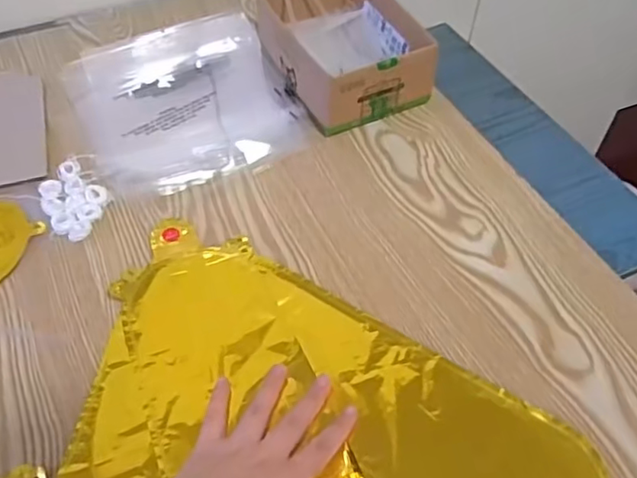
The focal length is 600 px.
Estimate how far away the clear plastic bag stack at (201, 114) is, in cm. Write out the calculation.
Opposite edges: (94, 169), (288, 100)
Physical span ≈ 22.1 cm
Span in pixels = sqrt((288 - 94)^2 + (169 - 100)^2) = 206 px
Distance from the camera = focal length * physical span / span in pixels = 600 * 22.1 / 206 = 64.4 cm
